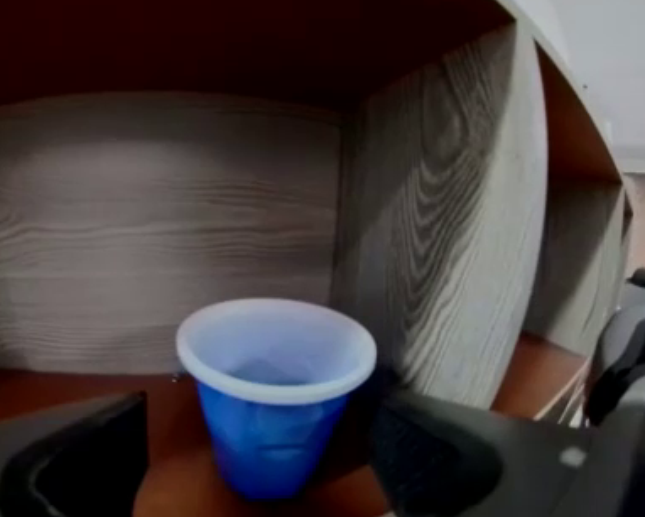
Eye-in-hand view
| the point at (326, 227) to the blue cup seen at (272, 419) dist | 15.0 centimetres |
| d(the point at (259, 392), the point at (431, 365)) | 9.0 centimetres |
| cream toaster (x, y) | no cream toaster in this image |
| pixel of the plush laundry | no plush laundry in this image |
